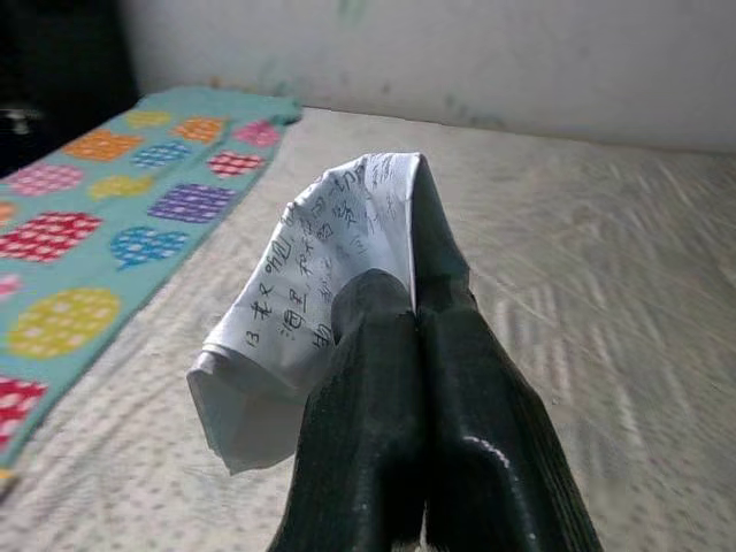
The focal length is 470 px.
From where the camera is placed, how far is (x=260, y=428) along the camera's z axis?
10.0 cm

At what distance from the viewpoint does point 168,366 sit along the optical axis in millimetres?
584

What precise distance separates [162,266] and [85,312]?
13.0 centimetres

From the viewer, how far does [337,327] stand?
10.2 cm

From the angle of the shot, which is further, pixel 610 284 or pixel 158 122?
pixel 158 122

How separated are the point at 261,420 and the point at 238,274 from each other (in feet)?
2.17

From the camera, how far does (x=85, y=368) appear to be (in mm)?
574

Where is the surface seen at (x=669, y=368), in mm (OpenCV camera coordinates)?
(402, 126, 617)

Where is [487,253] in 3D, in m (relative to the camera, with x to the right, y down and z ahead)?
(0.208, -0.033, 0.806)

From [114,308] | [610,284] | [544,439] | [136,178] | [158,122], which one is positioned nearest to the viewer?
[544,439]

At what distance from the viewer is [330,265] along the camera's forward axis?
0.371ft

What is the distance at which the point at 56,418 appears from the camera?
0.52 meters

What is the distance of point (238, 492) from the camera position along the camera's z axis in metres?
0.46

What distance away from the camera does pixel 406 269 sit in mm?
108

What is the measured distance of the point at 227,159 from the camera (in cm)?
104.5

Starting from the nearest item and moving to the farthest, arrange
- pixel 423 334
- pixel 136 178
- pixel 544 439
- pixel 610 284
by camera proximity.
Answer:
pixel 544 439, pixel 423 334, pixel 610 284, pixel 136 178

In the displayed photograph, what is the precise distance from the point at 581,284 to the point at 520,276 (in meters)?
0.10

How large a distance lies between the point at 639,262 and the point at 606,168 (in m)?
0.39

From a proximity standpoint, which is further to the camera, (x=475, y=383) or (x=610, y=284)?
(x=610, y=284)

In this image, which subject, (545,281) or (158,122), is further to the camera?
(158,122)

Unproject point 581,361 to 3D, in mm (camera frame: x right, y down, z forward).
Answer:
(285, 117, 619)

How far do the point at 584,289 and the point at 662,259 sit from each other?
0.658 feet

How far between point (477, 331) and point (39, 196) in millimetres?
1037
